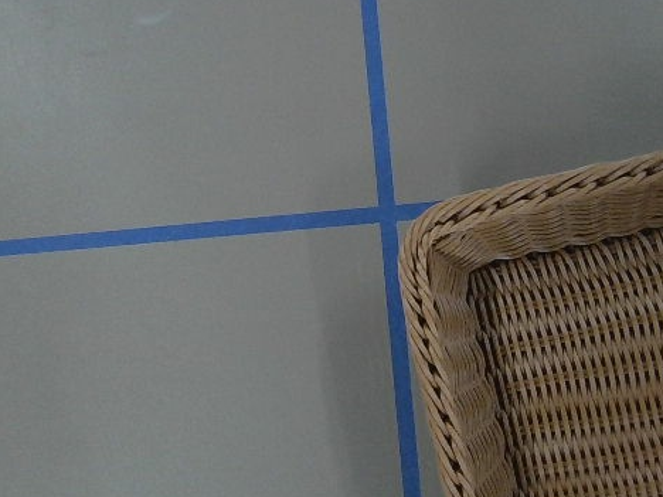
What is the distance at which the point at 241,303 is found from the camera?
0.407 m

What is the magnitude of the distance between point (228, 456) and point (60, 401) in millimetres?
114

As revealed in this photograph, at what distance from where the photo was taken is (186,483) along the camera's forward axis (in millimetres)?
403

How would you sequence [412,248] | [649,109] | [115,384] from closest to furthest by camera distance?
[412,248] → [649,109] → [115,384]

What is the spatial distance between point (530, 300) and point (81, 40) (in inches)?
13.06

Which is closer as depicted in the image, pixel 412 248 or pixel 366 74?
pixel 412 248

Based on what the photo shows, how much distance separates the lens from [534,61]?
0.397 meters

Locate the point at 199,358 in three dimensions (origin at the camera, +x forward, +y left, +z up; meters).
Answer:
(0.407, 0.082, -0.068)

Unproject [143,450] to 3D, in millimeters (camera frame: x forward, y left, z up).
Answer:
(407, 116, -125)

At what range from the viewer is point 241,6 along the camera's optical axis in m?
0.421

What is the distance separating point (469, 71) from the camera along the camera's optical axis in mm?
401

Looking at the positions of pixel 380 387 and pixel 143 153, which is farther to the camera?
pixel 143 153

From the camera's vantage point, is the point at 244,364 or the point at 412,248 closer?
the point at 412,248

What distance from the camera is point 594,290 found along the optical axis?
36.9 cm

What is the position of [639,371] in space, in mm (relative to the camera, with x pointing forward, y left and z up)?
(363, -166, -66)

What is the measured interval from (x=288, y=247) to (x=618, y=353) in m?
0.196

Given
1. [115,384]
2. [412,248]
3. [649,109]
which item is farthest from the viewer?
[115,384]

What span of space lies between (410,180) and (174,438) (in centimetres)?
21.3

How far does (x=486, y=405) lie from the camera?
0.362m

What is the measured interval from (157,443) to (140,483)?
0.085ft

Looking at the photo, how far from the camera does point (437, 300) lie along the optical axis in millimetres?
342

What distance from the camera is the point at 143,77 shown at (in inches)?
16.75

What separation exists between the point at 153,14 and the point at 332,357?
252mm
